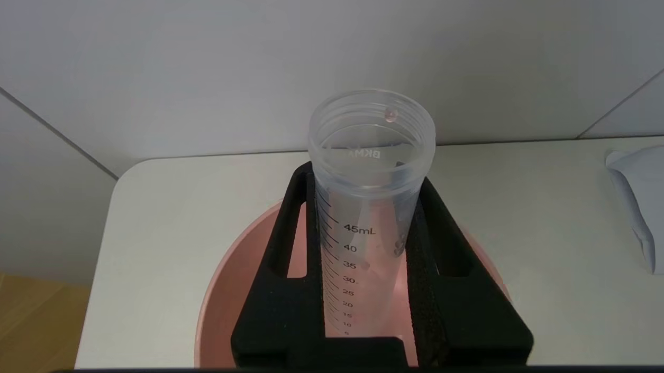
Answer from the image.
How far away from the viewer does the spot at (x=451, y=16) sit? The spot at (x=451, y=16) sits about 6.6 inches away.
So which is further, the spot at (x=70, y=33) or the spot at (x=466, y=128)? The spot at (x=466, y=128) is deeper.
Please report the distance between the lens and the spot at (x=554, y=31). 7.2 inches.
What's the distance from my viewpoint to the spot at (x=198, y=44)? Roughly 6.7 inches from the viewpoint.
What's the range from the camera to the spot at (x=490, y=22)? Around 6.8 inches.
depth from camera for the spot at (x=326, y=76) Roughly 7.9 inches.
